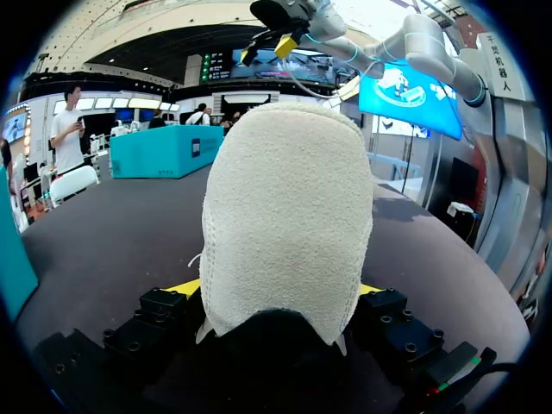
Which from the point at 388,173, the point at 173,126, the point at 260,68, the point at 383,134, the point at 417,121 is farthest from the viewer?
the point at 260,68

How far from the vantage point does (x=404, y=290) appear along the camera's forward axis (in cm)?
13.2

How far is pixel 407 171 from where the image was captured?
4.884 ft

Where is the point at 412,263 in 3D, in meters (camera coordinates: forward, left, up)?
(0.169, -0.168, -0.063)

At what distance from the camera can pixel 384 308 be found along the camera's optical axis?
60 millimetres

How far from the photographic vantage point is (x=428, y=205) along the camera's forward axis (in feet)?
4.38

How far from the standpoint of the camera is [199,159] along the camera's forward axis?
0.52 m

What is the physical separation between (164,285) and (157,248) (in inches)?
2.32

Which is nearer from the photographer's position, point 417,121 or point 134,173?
point 134,173

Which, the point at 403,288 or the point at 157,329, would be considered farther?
the point at 403,288

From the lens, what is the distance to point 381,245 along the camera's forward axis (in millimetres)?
206

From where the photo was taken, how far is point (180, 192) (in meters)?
0.33

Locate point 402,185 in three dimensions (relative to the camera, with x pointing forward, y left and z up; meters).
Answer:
(1.682, -1.444, 0.297)

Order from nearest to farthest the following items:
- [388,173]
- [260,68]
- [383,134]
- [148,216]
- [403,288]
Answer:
[403,288] → [148,216] → [388,173] → [383,134] → [260,68]

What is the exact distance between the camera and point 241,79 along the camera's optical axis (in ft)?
17.31

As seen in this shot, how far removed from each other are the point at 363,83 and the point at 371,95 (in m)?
0.14

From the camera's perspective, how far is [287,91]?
580.5 cm

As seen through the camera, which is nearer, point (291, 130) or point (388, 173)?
point (291, 130)

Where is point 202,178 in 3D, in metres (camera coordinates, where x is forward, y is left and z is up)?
(0.435, 0.184, 0.085)

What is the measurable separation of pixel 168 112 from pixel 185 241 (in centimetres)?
816.0

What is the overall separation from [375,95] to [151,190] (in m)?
1.73

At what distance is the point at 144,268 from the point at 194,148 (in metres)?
0.43

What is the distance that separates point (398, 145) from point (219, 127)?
3922mm
